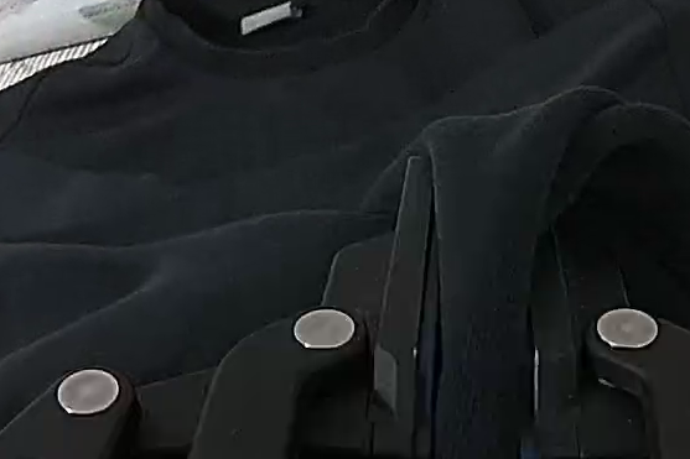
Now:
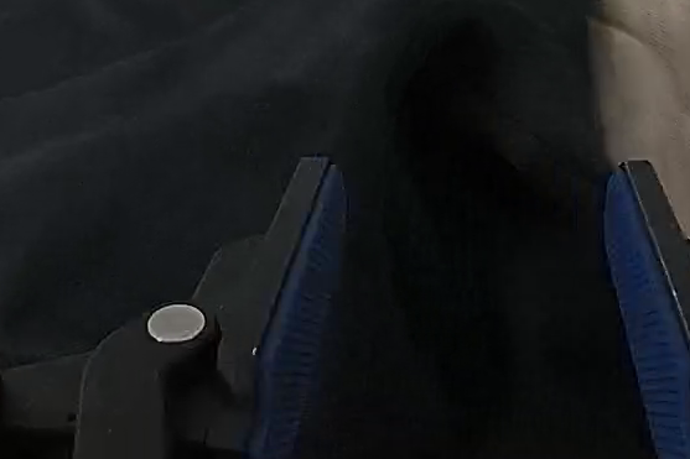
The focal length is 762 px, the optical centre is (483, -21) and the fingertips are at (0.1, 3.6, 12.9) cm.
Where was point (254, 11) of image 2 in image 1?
[440, 114]
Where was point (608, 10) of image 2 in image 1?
out of view
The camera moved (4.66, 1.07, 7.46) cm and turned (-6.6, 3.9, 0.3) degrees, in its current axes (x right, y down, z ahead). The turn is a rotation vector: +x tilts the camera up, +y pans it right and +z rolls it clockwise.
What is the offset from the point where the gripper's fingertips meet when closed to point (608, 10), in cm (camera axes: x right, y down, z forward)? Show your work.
Match in image 1: out of view, so can't triangulate
Depth ≈ 26.1 cm
Right of the camera = (x - centre x) * depth / focal length = (608 - 483) * 26.1 / 762 = 4.3 cm
Down from the camera = (y - centre y) * depth / focal length = (10 - (-21)) * 26.1 / 762 = 1.1 cm
Offset = (right, down, depth) - fingertips = (4.3, 1.1, 26.1) - (0.1, 3.6, 12.9) = (4.2, -2.5, 13.2) cm
If I closed now, would that point be between the fingertips? no
